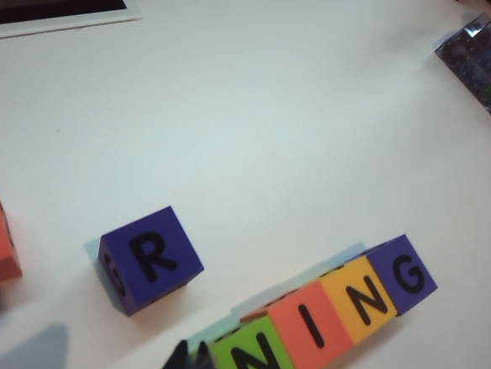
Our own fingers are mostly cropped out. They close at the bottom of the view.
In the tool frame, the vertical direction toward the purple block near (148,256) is down.
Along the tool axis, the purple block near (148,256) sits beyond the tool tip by 13.4 cm.
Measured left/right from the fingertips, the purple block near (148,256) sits 4.4 cm left.
